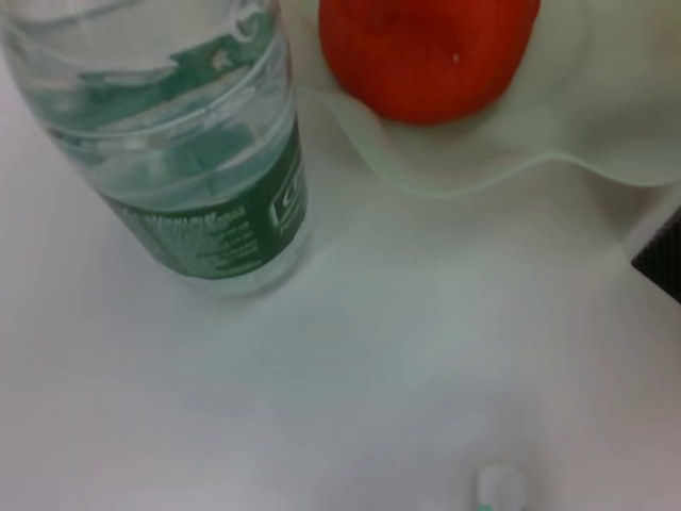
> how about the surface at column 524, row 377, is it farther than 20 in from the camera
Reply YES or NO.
NO
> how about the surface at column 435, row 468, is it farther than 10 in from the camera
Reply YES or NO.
NO
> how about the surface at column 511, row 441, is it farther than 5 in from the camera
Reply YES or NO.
YES
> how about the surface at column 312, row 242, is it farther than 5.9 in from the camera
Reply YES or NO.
YES
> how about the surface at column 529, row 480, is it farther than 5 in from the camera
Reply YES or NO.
YES
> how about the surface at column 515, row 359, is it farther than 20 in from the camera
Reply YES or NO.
NO
